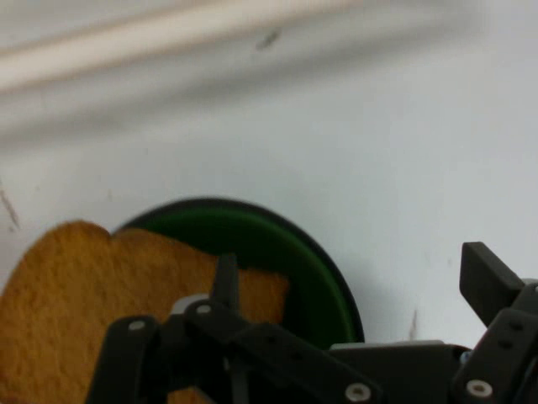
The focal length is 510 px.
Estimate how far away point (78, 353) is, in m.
0.227
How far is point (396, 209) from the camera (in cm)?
30.4
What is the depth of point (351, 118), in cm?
30.9
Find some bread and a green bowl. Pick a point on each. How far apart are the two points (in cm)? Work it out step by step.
Bread: at (68, 295), depth ≈ 23.2 cm
Green bowl: at (286, 252), depth ≈ 26.9 cm
Difference across the image ≈ 10.1 cm
Depth difference = 26.9 − 23.2 = 3.7 cm
Total distance = √(difference across the image² + depth difference²) = √(10.1² + 3.7²) = 10.8 cm
